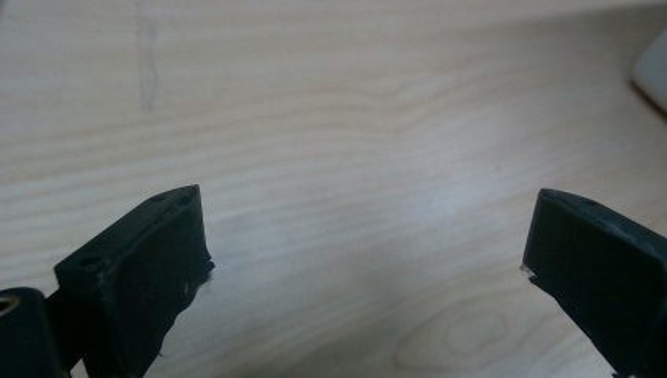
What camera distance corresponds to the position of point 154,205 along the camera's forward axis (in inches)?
3.10

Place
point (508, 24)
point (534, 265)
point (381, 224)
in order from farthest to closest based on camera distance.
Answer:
1. point (508, 24)
2. point (381, 224)
3. point (534, 265)

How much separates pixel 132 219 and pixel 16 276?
0.087m

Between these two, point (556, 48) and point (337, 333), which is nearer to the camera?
point (337, 333)

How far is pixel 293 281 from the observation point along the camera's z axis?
125 millimetres

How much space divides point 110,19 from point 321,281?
0.202 meters

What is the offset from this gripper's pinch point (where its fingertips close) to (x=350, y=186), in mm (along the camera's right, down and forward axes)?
(-2, -9, 36)

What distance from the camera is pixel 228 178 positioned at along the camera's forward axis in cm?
14.7

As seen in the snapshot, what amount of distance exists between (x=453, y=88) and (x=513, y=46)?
0.067 m

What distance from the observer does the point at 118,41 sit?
0.193m

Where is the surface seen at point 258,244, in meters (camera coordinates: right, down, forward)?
(-0.029, 0.021, 0.131)

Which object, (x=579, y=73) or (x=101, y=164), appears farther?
(x=579, y=73)

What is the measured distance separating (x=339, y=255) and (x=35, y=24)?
220mm

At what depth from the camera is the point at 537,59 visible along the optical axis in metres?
0.214

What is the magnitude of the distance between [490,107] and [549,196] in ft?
0.379

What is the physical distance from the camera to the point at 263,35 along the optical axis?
0.207 meters

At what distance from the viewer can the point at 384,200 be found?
147 mm

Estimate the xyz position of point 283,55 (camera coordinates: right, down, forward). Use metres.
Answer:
(-0.029, -0.077, 0.197)

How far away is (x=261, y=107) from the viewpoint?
0.173 m

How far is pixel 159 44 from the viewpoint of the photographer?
19.4 cm

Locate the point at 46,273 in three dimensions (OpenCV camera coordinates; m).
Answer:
(-0.102, 0.030, 0.120)

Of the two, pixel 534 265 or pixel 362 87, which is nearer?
pixel 534 265

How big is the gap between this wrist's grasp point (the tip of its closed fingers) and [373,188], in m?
0.038

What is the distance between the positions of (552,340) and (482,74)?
14.7 cm

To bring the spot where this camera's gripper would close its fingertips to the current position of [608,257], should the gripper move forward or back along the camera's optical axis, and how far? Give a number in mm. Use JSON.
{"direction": "back", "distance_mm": 44}

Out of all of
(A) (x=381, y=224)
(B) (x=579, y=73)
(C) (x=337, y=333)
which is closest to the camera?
(C) (x=337, y=333)

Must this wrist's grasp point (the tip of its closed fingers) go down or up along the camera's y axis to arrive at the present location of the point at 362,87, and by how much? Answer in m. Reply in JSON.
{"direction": "up", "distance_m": 0.063}
